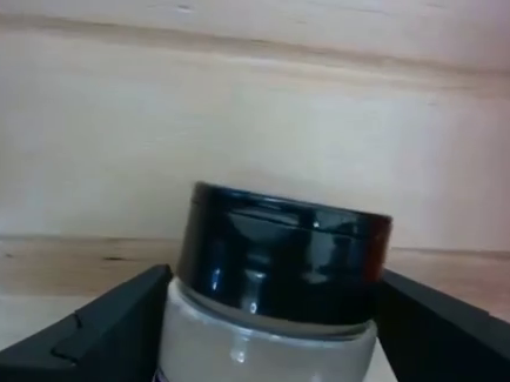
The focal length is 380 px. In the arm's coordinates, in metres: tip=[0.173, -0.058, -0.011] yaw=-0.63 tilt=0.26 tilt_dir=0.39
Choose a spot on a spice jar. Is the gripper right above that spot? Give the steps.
Spice jar: at (268, 341)
Where the gripper would land: (269, 281)
Offset right in the image ≈ -0.008 m
Offset up in the image ≈ -0.003 m
Image right, in the arm's axes = (cos(yaw), sin(yaw)) = (cos(-0.63), sin(-0.63)) = (0.808, -0.589)
Image up, in the arm's axes = (-sin(yaw), cos(yaw)) = (0.589, 0.808)
Move = offset right · image right + offset up · image up = -0.008 · (0.808, -0.589) + (-0.003) · (0.589, 0.808) = (-0.008, 0.002) m
New position = tip + move = (0.173, -0.058) + (-0.008, 0.002) = (0.165, -0.056) m
Length of the move = √((-0.008)² + 0.002²) = 0.008 m
Lined up (within 0.02 m)? 0.008 < 0.02, so yes
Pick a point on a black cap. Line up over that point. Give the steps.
Black cap: at (281, 259)
Where the gripper would land: (269, 281)
Offset right in the image ≈ -0.005 m (measured parallel to the ground, though from here the point appears right of the landing spot)
Offset up in the image ≈ 0.014 m
Image right, in the arm's axes = (cos(yaw), sin(yaw)) = (cos(-0.63), sin(-0.63)) = (0.808, -0.589)
Image up, in the arm's axes = (-sin(yaw), cos(yaw)) = (0.589, 0.808)
Move = offset right · image right + offset up · image up = -0.005 · (0.808, -0.589) + 0.014 · (0.589, 0.808) = (0.004, 0.014) m
New position = tip + move = (0.173, -0.058) + (0.004, 0.014) = (0.177, -0.044) m
Length of the move = √(0.004² + 0.014²) = 0.015 m
Lined up before moving (within 0.02 m)? 0.015 < 0.02, so yes
